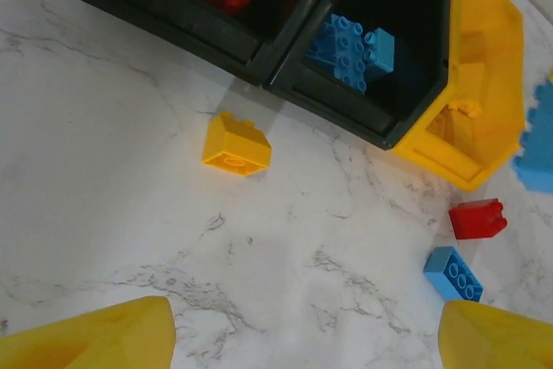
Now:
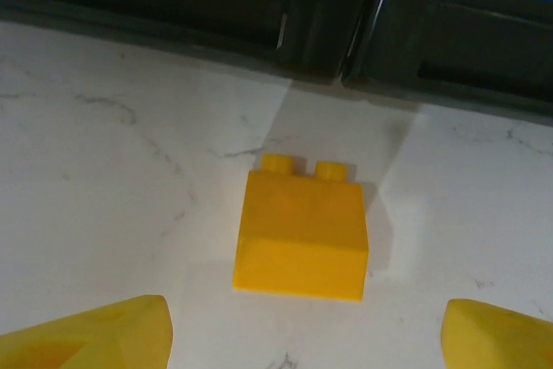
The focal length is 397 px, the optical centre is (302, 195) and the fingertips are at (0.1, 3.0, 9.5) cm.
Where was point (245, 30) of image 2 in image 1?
[235, 57]
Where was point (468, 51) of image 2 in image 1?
[308, 84]
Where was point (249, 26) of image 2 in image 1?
[237, 56]
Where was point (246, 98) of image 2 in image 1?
[208, 88]
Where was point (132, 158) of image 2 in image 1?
[154, 102]
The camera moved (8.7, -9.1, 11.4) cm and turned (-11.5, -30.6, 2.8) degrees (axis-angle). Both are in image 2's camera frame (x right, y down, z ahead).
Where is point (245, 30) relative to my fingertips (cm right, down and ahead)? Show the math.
Match in image 1: (235, 57)
Lens distortion: small
Corrected for the turn = (235, 57) rotated by (11.5, 30.6, -2.8) degrees = (449, -54)
Parallax in x = 449 - 245 = 204 px
Pixels from centre = 449 - 302 = 147 px
Depth = (focal length × move right - pixels from centre × move ahead) / parallax = (397 × 8.7 - 147 × 11.4) / 204 = (3453.9 - 1675.8) / 204 = 1778.1 / 204 = 8.7 cm
Right of the camera = (x - centre x) × depth / focal length = (245 - 302) × 8.7 / 397 = -1.2 cm
Down from the camera = (y - centre y) × depth / focal length = (30 - 195) × 8.7 / 397 = -3.6 cm
Offset = (right, down, depth) - fingertips = (-1.2, -3.6, 8.7) - (0.1, 3.0, 9.5) = (-1.3, -6.6, -0.8) cm
Would the fingertips close on that exact spot? no
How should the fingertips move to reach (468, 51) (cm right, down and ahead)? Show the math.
Match in image 1: (308, 84)
Lens distortion: small
Corrected for the turn = (308, 84) rotated by (11.5, 30.6, -2.8) degrees = (548, -46)
Parallax in y = -46 - 51 = -97 px
Pixels from centre = -46 - 195 = -241 px
Depth = (focal length × move down - pixels from centre × move ahead) / parallax = (397 × (-9.1) - (-241) × 11.4) / (-97) = (-3612.7 - (-2747.4)) / (-97) = -865.3 / (-97) = 8.9 cm
Right of the camera = (x - centre x) × depth / focal length = (468 - 302) × 8.9 / 397 = 3.7 cm
Down from the camera = (y - centre y) × depth / focal length = (51 - 195) × 8.9 / 397 = -3.2 cm
Offset = (right, down, depth) - fingertips = (3.7, -3.2, 8.9) - (0.1, 3.0, 9.5) = (3.6, -6.2, -0.6) cm
Would the fingertips close on that exact spot? no
